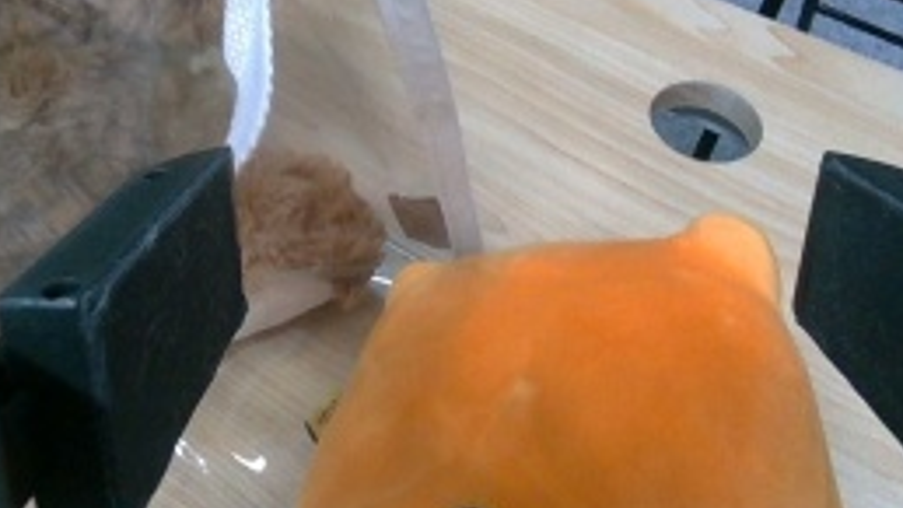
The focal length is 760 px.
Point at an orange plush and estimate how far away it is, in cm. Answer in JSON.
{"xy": [579, 443], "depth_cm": 14.9}
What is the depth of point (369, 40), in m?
0.378
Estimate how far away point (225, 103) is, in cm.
26.4
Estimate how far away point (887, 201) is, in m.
0.082
